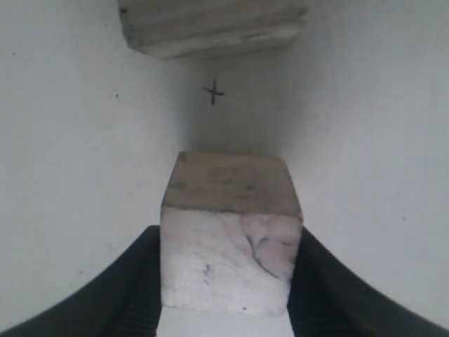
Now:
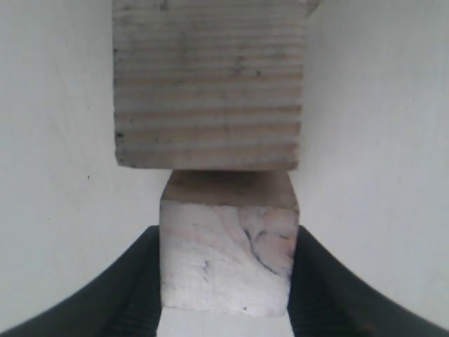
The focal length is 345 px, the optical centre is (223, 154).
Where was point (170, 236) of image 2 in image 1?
moved
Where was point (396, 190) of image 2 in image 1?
[435, 62]
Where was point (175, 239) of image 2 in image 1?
moved
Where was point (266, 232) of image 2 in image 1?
moved
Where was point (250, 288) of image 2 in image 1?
moved
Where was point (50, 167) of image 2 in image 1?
[82, 93]
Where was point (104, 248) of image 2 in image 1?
[143, 165]
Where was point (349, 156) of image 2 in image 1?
[378, 31]
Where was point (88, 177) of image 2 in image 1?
[117, 98]
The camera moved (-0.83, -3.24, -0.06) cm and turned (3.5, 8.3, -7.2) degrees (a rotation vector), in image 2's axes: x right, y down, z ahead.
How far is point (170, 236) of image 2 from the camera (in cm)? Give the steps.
In image 1: it moved, so can't triangulate
Depth ≈ 8.7 cm
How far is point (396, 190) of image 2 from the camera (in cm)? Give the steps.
In image 1: (435, 62)
Lens distortion: small
Without the rotation = (435, 62) rotated by (-3.5, -8.3, 7.2) degrees = (377, 112)
Shift in y = 112 - 190 = -78 px
Pixels from centre = 112 - 154 = -42 px
Depth = (focal length * move down - pixels from centre * move ahead) / shift = (345 * (-3.24) - (-42) * (-0.06)) / (-78) = (-1117.8 - 2.52) / (-78) = -1120.32 / (-78) = 14.4 cm
